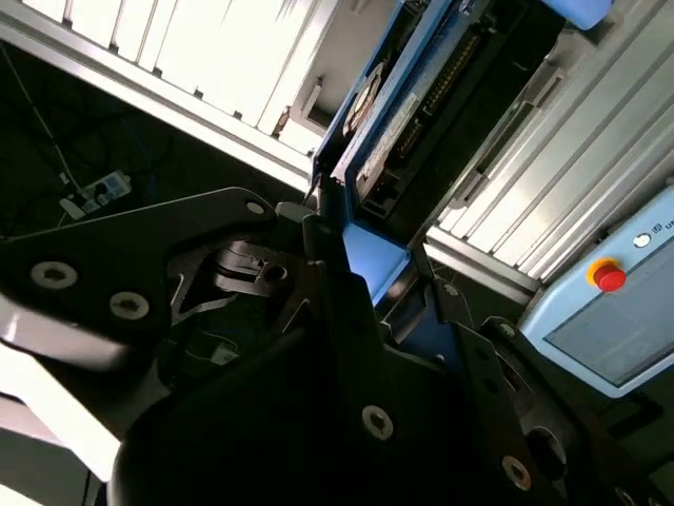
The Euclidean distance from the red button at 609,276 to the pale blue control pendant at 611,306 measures 7 cm.
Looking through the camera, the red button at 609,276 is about 44 cm away.
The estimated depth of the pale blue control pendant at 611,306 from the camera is 49 cm.
